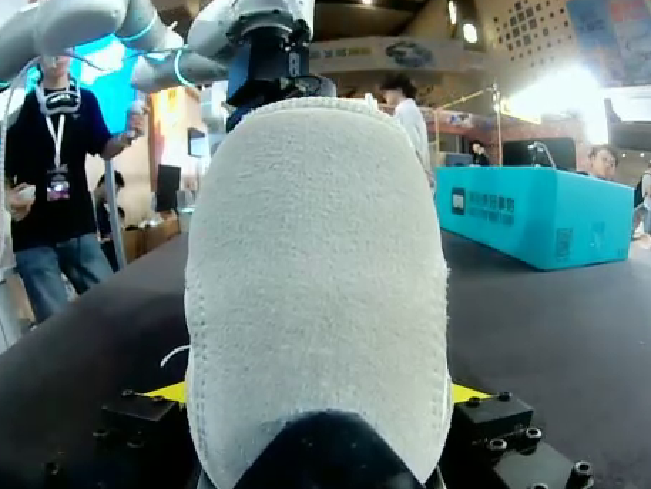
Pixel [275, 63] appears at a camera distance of 246 millimeters.
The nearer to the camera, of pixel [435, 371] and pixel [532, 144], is pixel [435, 371].
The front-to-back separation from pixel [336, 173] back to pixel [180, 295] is 243 millimeters.
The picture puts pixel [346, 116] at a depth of 71 millimeters.
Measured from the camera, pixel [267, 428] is 52 millimeters away.
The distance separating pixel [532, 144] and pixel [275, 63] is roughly 6279 millimeters.
